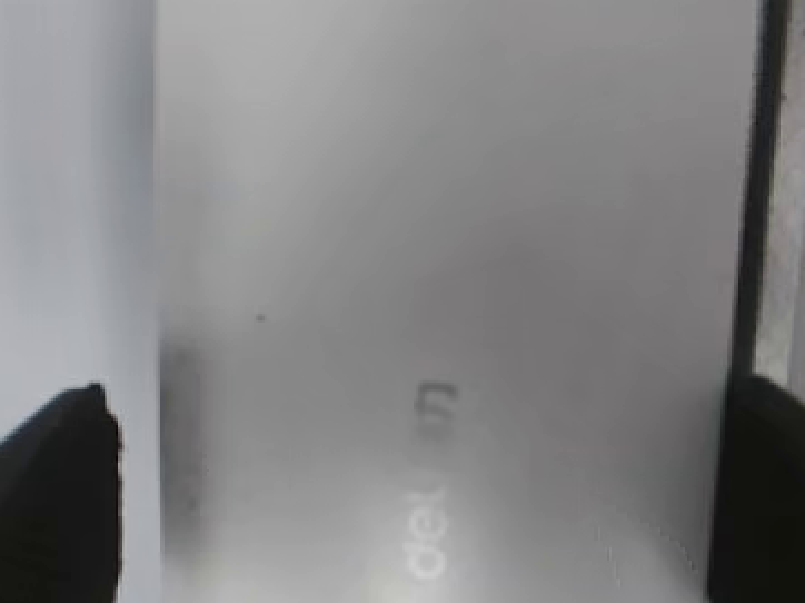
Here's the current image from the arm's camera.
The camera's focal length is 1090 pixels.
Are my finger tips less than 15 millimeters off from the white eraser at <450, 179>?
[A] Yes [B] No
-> [B] No
